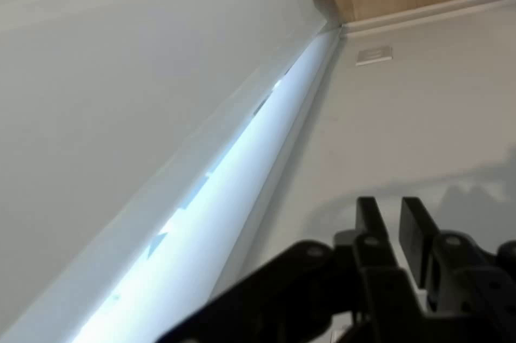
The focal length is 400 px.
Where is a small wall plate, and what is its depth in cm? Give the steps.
Location: (377, 54)
Edges: (357, 58), (391, 52)
Size in the image = sqrt((391 - 357)**2 + (58 - 52)**2) = 35 px
Physical size ~ 7.0 cm
Depth = focal length * physical size / size in the image = 400 * 7.0 / 35 = 80.0 cm
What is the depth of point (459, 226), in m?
0.295
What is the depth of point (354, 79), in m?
0.690
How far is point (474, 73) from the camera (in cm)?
55.8
